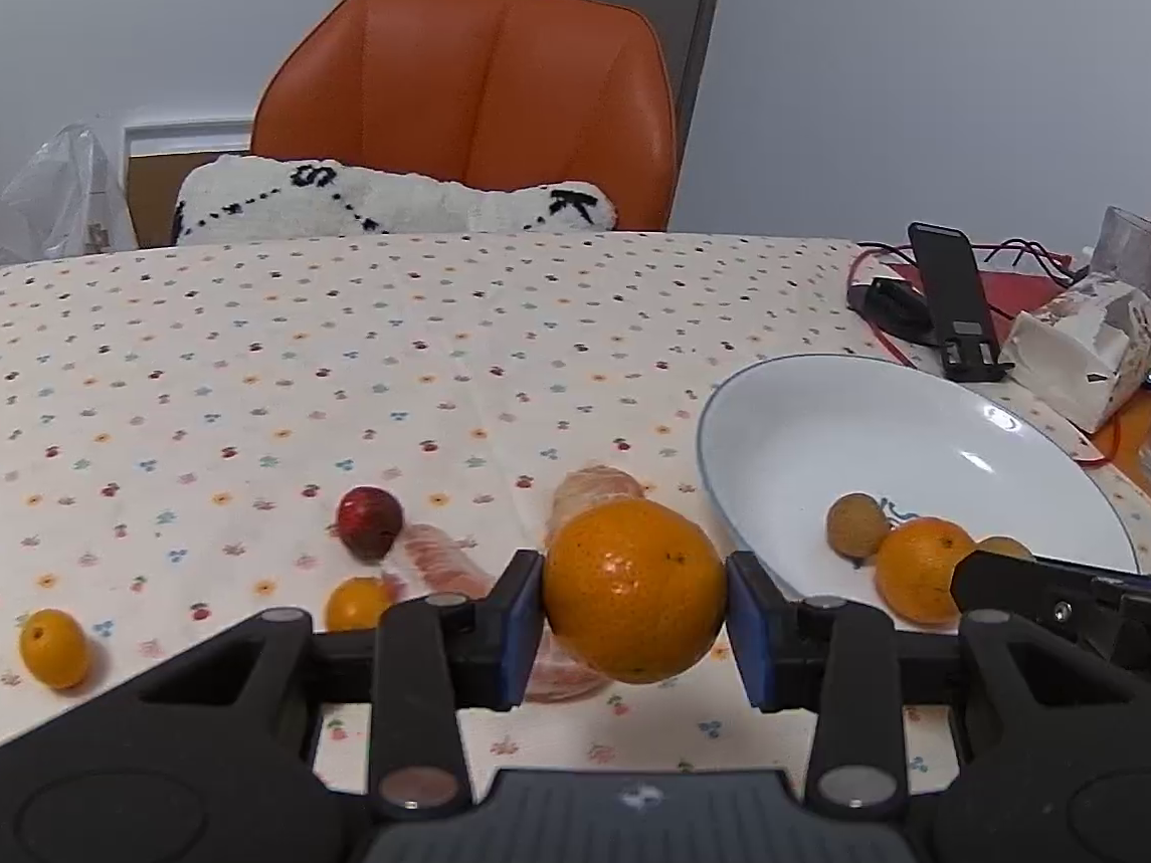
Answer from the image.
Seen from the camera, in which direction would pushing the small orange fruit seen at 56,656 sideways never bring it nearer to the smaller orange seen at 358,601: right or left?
Left.
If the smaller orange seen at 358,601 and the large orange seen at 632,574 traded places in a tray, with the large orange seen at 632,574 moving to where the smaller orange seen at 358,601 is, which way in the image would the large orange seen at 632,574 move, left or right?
Left.
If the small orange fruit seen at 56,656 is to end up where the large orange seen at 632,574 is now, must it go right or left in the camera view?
Right.
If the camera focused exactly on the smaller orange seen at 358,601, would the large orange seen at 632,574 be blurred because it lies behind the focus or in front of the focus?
In front of the focus.
